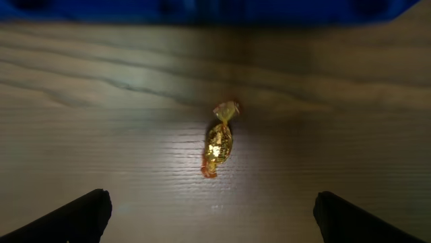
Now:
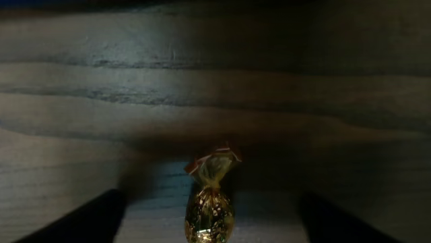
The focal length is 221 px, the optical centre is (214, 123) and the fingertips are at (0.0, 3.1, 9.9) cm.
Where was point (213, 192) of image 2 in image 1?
[223, 126]
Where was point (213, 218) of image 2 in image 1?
[222, 139]
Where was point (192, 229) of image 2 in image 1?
[210, 145]
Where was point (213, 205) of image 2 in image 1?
[222, 132]
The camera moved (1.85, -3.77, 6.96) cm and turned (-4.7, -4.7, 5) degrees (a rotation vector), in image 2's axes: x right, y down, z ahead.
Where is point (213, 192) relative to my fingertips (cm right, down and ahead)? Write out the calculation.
Match in image 1: (223, 126)
Lens distortion: small
Corrected for the turn = (223, 126) rotated by (4.7, 4.7, -5) degrees = (241, 106)
Disparity in y = 106 - 192 = -86 px
Pixels from centre = 106 - 123 = -17 px
Depth = (focal length × move down - pixels from centre × move ahead) / disparity = (221 × (-3.77) - (-17) × 6.96) / (-86) = (-833.17 - (-118.32)) / (-86) = -714.85 / (-86) = 8.3 cm
Right of the camera = (x - centre x) × depth / focal length = (213 - 214) × 8.3 / 221 = 0.0 cm
Down from the camera = (y - centre y) × depth / focal length = (192 - 123) × 8.3 / 221 = 2.6 cm
Offset = (right, down, depth) - fingertips = (0.0, 2.6, 8.3) - (0.0, 3.1, 9.9) = (0.0, -0.5, -1.6) cm
If I closed now, would that point be between the fingertips? maybe
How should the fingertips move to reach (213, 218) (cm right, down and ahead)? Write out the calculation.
Match in image 1: (222, 139)
Lens distortion: small
Corrected for the turn = (222, 139) rotated by (4.7, 4.7, -5) degrees = (241, 119)
Disparity in y = 119 - 218 = -99 px
Pixels from centre = 119 - 123 = -4 px
Depth = (focal length × move down - pixels from centre × move ahead) / disparity = (221 × (-3.77) - (-4) × 6.96) / (-99) = (-833.17 - (-27.84)) / (-99) = -805.33 / (-99) = 8.1 cm
Right of the camera = (x - centre x) × depth / focal length = (213 - 214) × 8.1 / 221 = 0.0 cm
Down from the camera = (y - centre y) × depth / focal length = (218 - 123) × 8.1 / 221 = 3.5 cm
Offset = (right, down, depth) - fingertips = (0.0, 3.5, 8.1) - (0.0, 3.1, 9.9) = (0.0, 0.4, -1.8) cm
If I closed now, would that point be between the fingertips? yes
